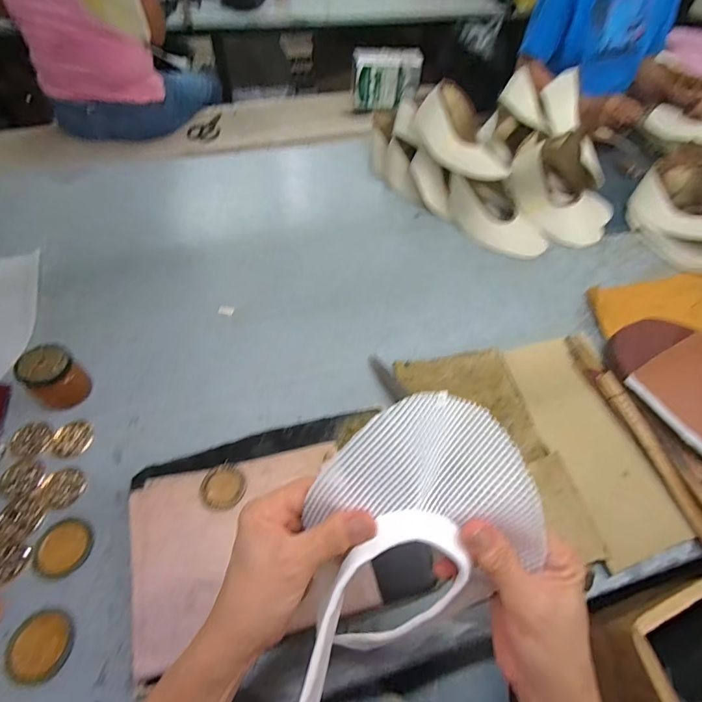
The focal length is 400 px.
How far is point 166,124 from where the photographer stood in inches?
50.68

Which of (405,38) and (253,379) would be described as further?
(405,38)

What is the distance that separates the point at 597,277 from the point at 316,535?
27.04 inches

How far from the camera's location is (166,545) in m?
0.393

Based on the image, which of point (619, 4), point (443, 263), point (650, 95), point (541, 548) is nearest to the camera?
point (541, 548)

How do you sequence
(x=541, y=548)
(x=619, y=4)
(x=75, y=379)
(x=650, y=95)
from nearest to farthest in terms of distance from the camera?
1. (x=541, y=548)
2. (x=75, y=379)
3. (x=619, y=4)
4. (x=650, y=95)

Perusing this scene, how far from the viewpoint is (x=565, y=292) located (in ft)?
2.223

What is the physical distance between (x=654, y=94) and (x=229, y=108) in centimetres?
132.8

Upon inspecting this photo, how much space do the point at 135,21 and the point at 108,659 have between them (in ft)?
4.648

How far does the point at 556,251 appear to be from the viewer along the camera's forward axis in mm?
739

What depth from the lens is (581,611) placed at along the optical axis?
0.248 meters

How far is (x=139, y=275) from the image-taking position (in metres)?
0.663

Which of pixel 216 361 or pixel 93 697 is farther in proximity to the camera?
pixel 216 361

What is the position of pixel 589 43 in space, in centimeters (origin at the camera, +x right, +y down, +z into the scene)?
(62.4, -80.6, 104.3)

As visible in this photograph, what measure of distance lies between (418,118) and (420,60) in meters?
0.833

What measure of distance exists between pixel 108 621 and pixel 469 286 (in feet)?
2.115

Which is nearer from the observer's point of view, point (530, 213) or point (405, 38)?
point (530, 213)

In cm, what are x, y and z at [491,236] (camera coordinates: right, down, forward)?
(26.2, -21.3, 74.5)

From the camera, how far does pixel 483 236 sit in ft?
2.460

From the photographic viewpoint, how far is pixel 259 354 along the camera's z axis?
0.573 metres

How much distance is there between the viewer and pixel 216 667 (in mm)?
246

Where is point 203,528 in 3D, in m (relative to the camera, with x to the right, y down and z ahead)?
(-0.150, 0.181, 0.405)

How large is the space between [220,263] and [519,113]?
69.3 centimetres
